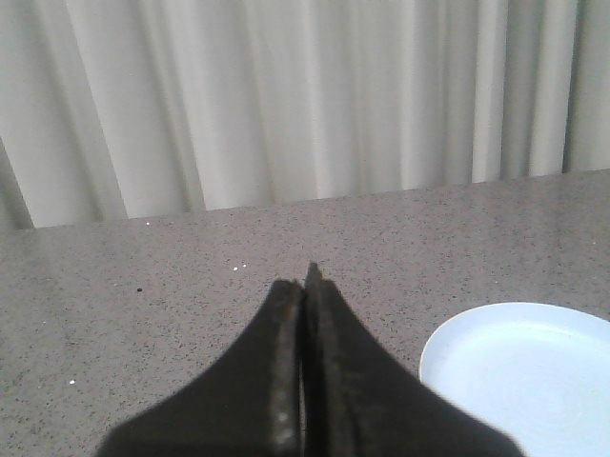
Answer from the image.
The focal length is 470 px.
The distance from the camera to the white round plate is 0.37 metres.
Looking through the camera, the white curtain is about 0.68 metres away.
